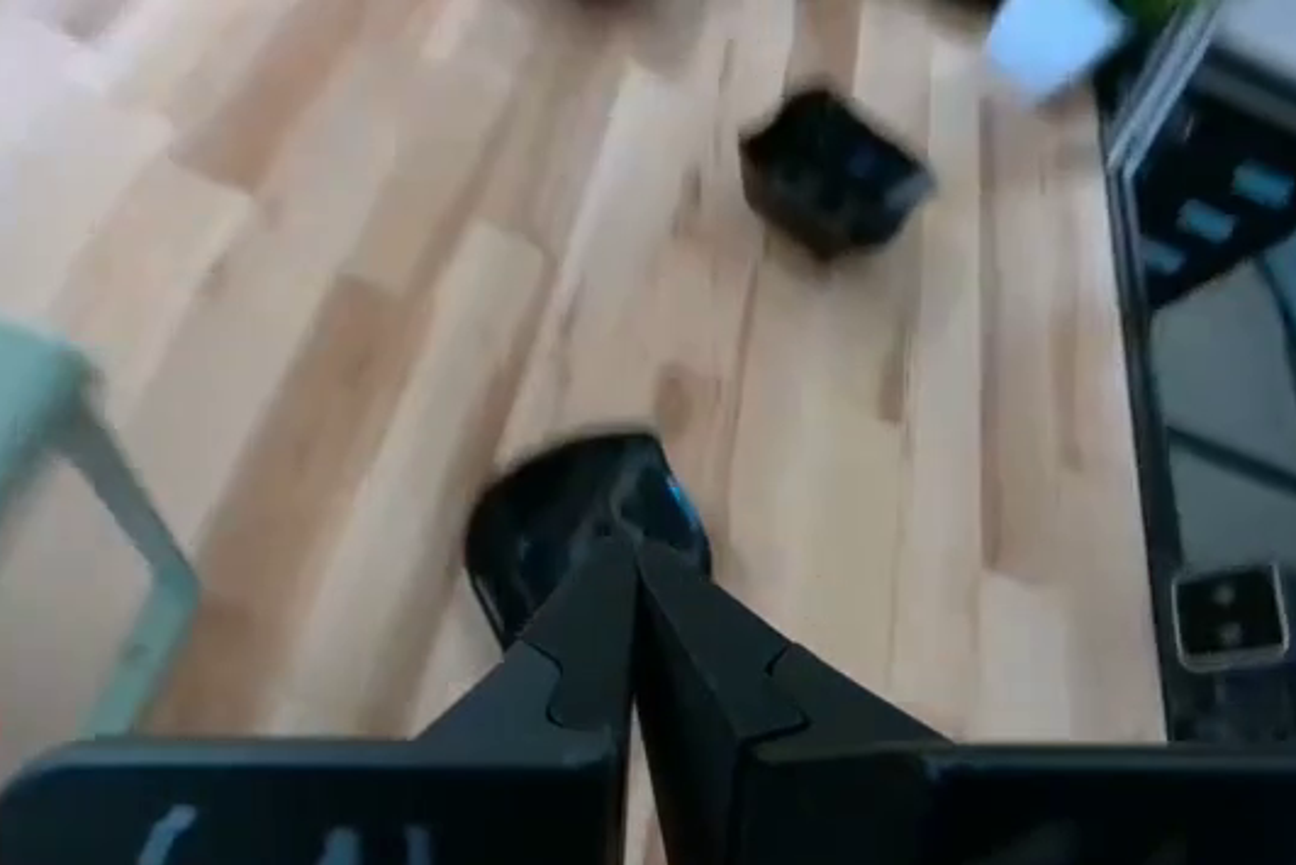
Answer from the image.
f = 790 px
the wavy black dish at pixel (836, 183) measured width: 0.083 m
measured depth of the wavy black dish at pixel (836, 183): 0.392 m
